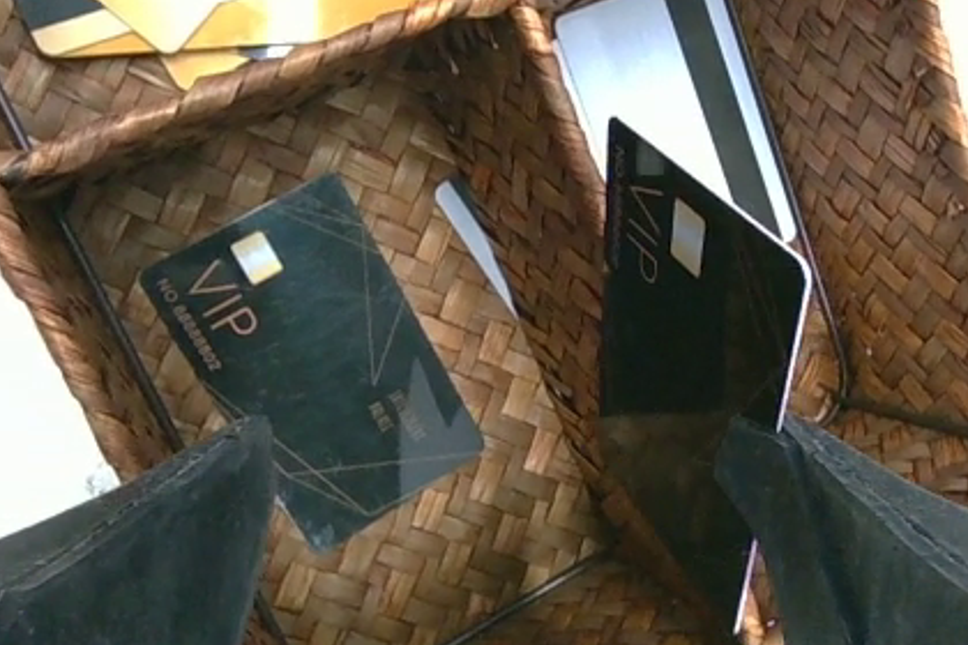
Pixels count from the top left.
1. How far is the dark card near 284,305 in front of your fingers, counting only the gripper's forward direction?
about 3 inches
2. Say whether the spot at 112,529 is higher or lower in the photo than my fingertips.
lower
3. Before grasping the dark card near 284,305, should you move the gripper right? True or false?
false
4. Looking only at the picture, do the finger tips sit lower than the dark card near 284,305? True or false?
true
